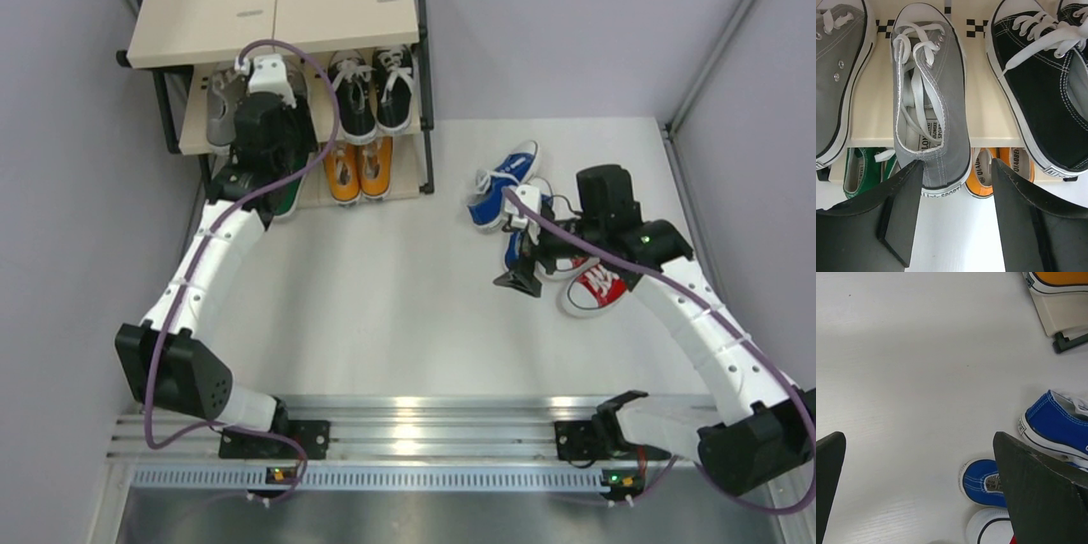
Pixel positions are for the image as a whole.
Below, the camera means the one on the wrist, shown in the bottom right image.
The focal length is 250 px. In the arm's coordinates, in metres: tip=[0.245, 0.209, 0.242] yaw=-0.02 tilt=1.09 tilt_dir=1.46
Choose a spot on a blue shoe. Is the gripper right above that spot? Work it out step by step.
Blue shoe: at (1071, 435)
Spot straight below the gripper: (894, 450)
Offset right in the image ≈ 0.238 m
Offset up in the image ≈ 0.021 m
Image right, in the arm's axes = (cos(yaw), sin(yaw)) = (cos(-0.02), sin(-0.02)) = (1.000, -0.020)
Image up, in the arm's axes = (-sin(yaw), cos(yaw)) = (0.020, 1.000)
Move = offset right × image right + offset up × image up = 0.238 × (1.000, -0.020) + 0.021 × (0.020, 1.000) = (0.238, 0.016) m
Target = tip + move = (0.245, 0.209) + (0.238, 0.016) = (0.483, 0.225) m
Distance to move = √(0.238² + 0.016²) = 0.239 m
Lined up (within 0.02 m)? 0.239 ≥ 0.02, so no
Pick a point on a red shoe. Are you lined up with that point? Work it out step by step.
Red shoe: at (991, 537)
Spot straight below the gripper: (894, 450)
Offset right in the image ≈ 0.127 m
Offset up in the image ≈ -0.112 m
Image right, in the arm's axes = (cos(yaw), sin(yaw)) = (cos(-0.02), sin(-0.02)) = (1.000, -0.020)
Image up, in the arm's axes = (-sin(yaw), cos(yaw)) = (0.020, 1.000)
Move = offset right × image right + offset up × image up = 0.127 × (1.000, -0.020) + (-0.112) × (0.020, 1.000) = (0.125, -0.115) m
Target = tip + move = (0.245, 0.209) + (0.125, -0.115) = (0.370, 0.094) m
Distance to move = √(0.125² + (-0.115)²) = 0.170 m
Lined up (within 0.02 m)? 0.170 ≥ 0.02, so no
